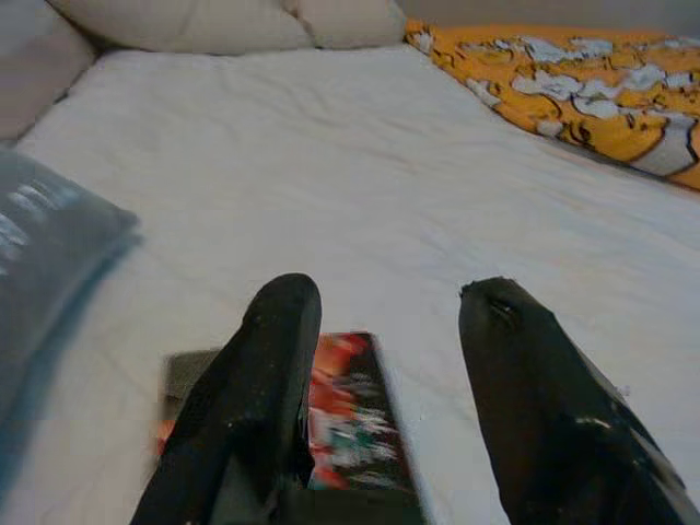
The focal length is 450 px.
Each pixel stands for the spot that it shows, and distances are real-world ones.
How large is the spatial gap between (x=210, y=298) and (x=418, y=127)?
467 millimetres

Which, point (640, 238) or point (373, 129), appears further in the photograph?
point (373, 129)

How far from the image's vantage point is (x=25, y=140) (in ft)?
1.977

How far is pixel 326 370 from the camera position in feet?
1.006

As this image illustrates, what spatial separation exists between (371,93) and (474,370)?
0.796 m

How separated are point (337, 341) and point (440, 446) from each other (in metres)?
0.100

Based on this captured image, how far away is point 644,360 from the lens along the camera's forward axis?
0.356m

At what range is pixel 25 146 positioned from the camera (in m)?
0.590

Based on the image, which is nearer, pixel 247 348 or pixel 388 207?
pixel 247 348

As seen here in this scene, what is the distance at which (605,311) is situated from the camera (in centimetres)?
39.8

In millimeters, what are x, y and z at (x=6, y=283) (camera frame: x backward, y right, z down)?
(-249, -195, 11)

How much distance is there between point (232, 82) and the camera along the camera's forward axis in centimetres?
81.9

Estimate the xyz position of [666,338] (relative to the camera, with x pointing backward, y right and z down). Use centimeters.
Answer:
(-37.6, 26.3, 6.2)

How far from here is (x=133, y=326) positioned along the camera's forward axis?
0.348 meters

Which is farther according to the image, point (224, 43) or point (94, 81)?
point (224, 43)

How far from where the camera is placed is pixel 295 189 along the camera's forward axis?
0.533 metres

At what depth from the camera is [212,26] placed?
0.928 meters

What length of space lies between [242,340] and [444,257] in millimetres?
388

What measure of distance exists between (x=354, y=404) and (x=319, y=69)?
0.785 m

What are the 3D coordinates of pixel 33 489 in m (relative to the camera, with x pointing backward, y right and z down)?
(-0.250, -0.180, 0.125)

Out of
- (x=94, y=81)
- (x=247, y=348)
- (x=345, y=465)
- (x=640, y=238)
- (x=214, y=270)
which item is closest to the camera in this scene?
(x=247, y=348)

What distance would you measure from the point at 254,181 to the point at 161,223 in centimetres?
12.8

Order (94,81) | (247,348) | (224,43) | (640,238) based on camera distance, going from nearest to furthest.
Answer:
(247,348), (640,238), (94,81), (224,43)
